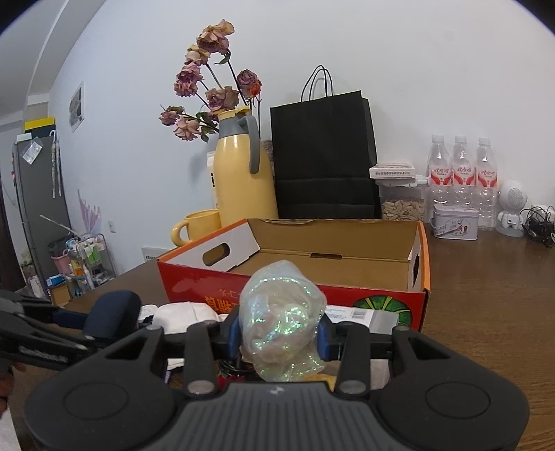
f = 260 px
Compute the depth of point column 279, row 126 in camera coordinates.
Roughly 23.8in.

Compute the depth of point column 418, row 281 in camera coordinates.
Roughly 8.8in.

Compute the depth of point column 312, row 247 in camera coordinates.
Roughly 18.2in.

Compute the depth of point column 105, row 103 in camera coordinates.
Roughly 44.3in.

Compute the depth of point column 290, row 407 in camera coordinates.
Roughly 1.9in.

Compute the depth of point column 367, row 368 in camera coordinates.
Roughly 2.5in.

